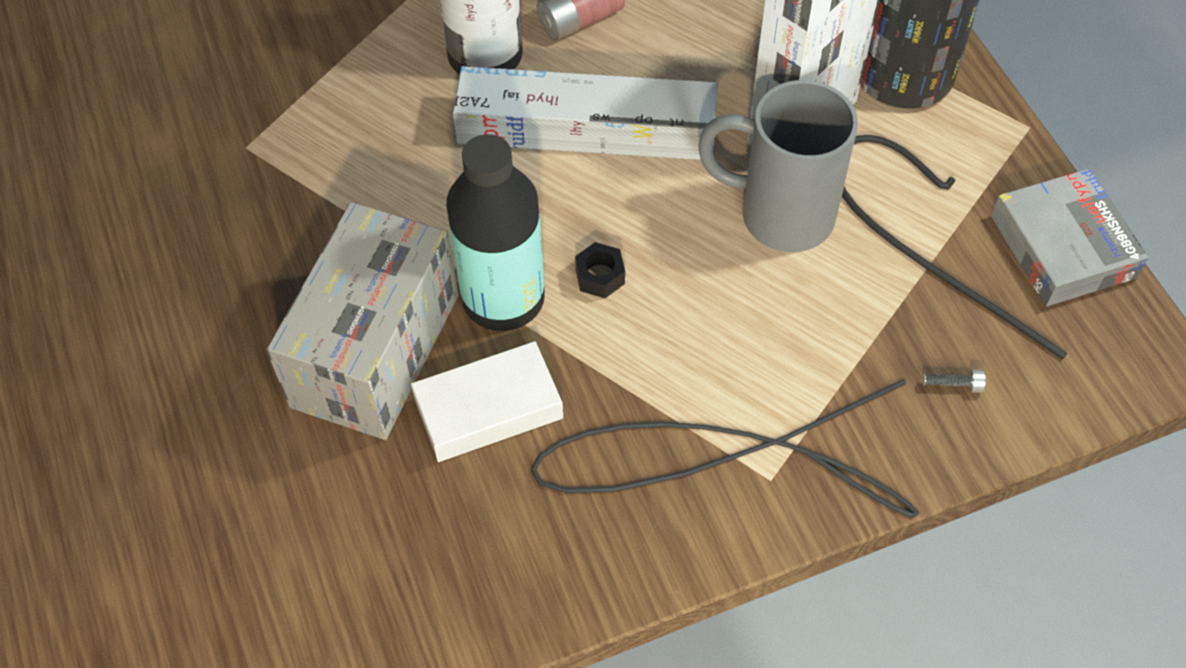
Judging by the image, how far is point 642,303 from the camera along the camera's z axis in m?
0.976

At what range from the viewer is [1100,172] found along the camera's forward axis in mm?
2141

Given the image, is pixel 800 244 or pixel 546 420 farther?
pixel 800 244

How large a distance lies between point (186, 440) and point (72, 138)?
0.282m

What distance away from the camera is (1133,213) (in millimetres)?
2100

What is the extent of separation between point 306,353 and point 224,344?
0.394 feet

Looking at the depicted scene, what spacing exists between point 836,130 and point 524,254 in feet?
0.771

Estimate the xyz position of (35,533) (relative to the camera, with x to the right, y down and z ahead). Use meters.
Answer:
(-0.352, 0.126, 0.891)

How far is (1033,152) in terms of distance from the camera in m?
1.042

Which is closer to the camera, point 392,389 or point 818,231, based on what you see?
point 392,389

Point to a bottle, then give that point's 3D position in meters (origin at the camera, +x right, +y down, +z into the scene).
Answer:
(496, 236), at (-0.060, -0.060, 0.871)

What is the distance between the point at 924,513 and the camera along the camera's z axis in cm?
89.2

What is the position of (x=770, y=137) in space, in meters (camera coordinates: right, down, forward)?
(0.123, -0.136, 0.980)

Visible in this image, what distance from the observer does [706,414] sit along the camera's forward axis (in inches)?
36.61

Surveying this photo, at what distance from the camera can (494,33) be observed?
1.041 metres

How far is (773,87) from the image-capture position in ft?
3.210

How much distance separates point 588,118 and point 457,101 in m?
0.097
